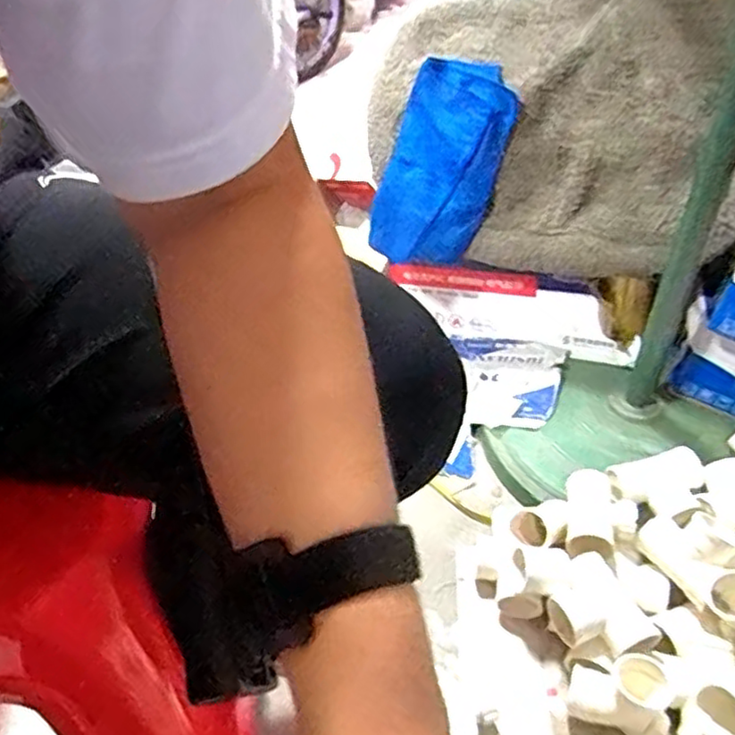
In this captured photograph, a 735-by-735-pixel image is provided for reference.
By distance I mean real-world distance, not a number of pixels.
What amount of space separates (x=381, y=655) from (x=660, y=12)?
948mm

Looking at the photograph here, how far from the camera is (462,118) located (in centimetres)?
95.4

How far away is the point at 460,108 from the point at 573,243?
0.250 m

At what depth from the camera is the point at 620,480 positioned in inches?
36.19

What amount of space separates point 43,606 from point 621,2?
3.243 feet

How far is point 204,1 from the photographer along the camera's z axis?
21.2cm

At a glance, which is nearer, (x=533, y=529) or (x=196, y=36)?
(x=196, y=36)

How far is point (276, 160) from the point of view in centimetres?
26.3

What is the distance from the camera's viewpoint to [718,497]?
0.875 m

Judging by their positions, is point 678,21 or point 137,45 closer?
point 137,45

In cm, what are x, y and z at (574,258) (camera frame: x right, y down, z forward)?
(29.3, -15.8, 98.3)

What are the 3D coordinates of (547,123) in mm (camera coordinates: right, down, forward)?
(247, -340, 943)

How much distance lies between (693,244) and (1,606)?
2.995 ft

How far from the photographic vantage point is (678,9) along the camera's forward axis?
886mm

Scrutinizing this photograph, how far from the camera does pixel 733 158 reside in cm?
89.1

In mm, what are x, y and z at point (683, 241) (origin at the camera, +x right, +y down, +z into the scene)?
(425, -173, 942)

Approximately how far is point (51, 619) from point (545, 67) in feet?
3.028

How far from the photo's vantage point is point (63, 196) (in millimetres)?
402

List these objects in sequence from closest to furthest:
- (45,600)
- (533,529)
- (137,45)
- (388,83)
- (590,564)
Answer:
1. (137,45)
2. (45,600)
3. (590,564)
4. (533,529)
5. (388,83)

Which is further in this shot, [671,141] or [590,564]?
[671,141]

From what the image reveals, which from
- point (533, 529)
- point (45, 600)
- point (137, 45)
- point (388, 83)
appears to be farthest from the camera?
point (388, 83)

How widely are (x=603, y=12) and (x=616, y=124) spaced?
6.52 inches

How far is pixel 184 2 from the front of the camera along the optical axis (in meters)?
0.207
